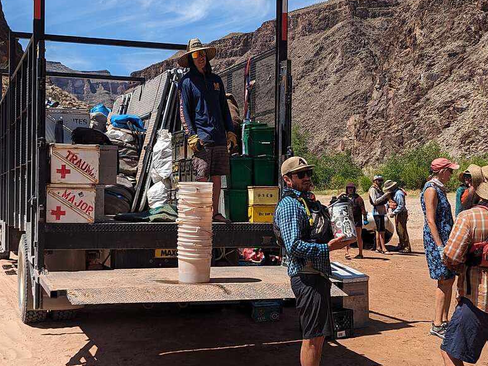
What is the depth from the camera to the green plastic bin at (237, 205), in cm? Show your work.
Edges: (235, 188), (235, 222)
Real size across the view: about 34.7 cm
Apparent size = 222 - 188 = 34 px
Focal length: about 710 px
Distance from the camera = focal length * real size / apparent size = 710 * 34.7 / 34 = 724.6 cm
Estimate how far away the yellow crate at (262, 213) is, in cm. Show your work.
Edges: (247, 213), (274, 213)
Real size across the view: about 26.7 cm
Apparent size = 274 - 247 = 27 px
Distance from the camera = focal length * real size / apparent size = 710 * 26.7 / 27 = 702.1 cm
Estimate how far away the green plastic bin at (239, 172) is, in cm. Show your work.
Edges: (239, 155), (239, 189)
Real size across the view: about 36.3 cm
Apparent size = 189 - 155 = 34 px
Distance from the camera = focal length * real size / apparent size = 710 * 36.3 / 34 = 758.0 cm
